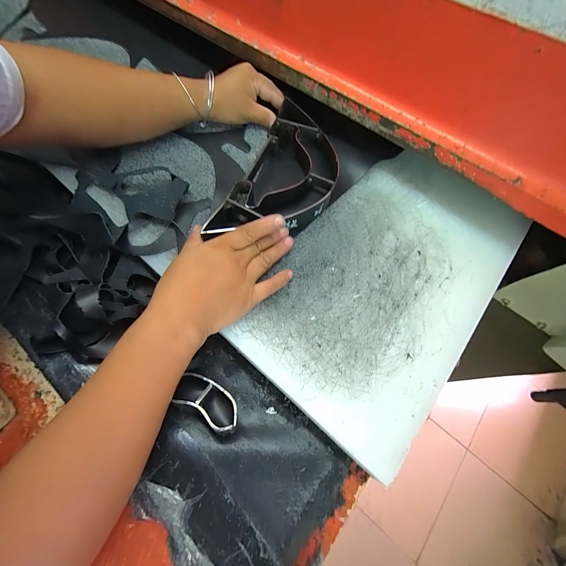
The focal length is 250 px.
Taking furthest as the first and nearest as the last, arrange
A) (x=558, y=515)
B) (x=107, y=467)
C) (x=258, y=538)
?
1. (x=558, y=515)
2. (x=258, y=538)
3. (x=107, y=467)

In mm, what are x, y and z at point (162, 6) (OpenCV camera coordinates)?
(-196, -451, 424)

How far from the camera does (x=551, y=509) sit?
3.298 ft

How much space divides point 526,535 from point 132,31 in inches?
79.87

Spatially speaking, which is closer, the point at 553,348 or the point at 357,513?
the point at 553,348

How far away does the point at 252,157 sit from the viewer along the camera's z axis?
38.1 centimetres

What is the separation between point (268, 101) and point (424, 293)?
1.178 ft

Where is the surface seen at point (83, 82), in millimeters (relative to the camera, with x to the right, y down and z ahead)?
(-217, -219, 284)

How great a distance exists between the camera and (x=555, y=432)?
114.1cm

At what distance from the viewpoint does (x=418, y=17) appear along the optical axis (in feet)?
0.977

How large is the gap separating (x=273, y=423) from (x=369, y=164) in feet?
1.205

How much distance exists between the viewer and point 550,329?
353 mm

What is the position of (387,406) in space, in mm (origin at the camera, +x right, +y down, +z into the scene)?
(104, 122, 243)

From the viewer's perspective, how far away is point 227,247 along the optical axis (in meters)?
0.257

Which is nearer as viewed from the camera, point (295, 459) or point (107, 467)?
point (107, 467)

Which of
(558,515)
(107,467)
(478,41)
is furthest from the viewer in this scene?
(558,515)

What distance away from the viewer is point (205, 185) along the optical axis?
14.00 inches

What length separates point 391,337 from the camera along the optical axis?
27.4 centimetres

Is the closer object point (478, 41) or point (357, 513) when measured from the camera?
point (478, 41)

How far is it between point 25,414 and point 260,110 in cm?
46.5

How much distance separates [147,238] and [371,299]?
28.2 centimetres

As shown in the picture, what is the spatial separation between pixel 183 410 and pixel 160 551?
106mm

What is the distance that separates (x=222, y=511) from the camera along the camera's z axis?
22.0cm
